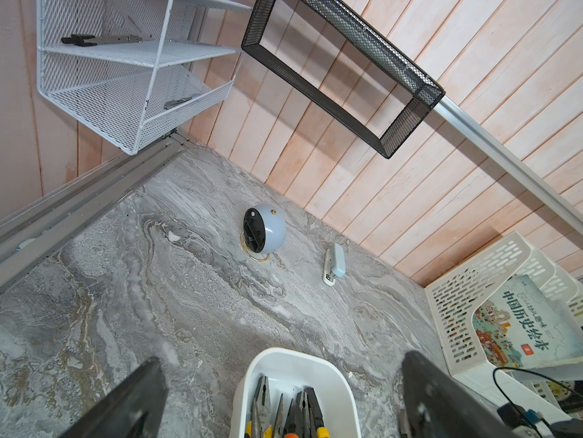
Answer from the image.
Prompt: How much is the distance from the spot at <500, 70> to the box seen at <295, 354> in cm?
Response: ~61.7 cm.

Prompt: Is the box seen at <295, 354> at less than 80 cm from the camera? Write 1 for yes and 0 for no.
Response: 1

Prompt: Which of the two, the spot at <233, 43> or the spot at <400, 408>, is further from the camera?
Response: The spot at <233, 43>.

Prompt: Which lies at a shorter distance from the camera: the spot at <133, 331> or the spot at <514, 319>?
Response: The spot at <133, 331>.

Prompt: Where along the depth axis is the spot at <528, 375>, counting from the camera in cm?
Response: ~53.0 cm.

